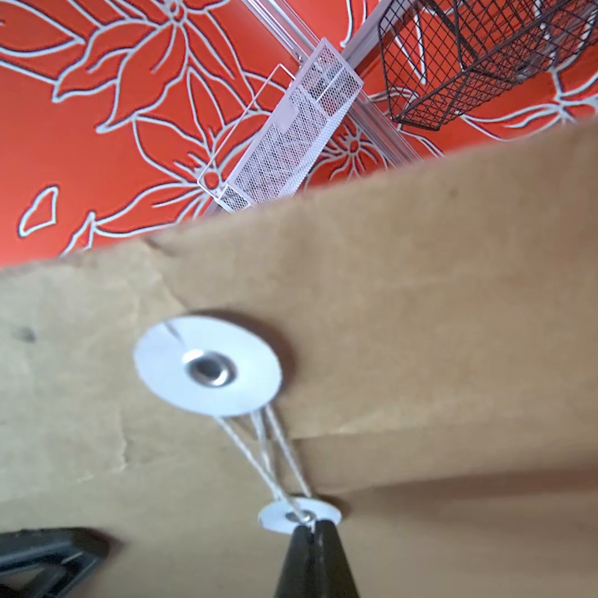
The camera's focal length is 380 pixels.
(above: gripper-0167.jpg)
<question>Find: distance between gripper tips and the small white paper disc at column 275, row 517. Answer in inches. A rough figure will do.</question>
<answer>1 inch</answer>
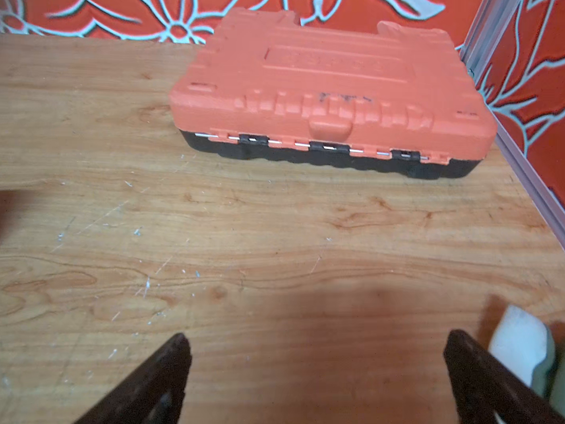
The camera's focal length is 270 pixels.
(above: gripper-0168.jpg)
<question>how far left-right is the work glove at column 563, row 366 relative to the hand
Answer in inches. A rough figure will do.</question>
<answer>right: 5 inches</answer>
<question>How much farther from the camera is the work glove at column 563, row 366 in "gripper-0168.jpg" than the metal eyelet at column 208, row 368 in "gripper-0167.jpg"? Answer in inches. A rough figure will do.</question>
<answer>3 inches</answer>
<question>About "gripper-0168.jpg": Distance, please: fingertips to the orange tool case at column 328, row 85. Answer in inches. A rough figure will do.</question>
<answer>8 inches</answer>
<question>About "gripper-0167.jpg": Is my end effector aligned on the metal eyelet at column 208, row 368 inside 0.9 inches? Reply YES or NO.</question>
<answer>NO</answer>
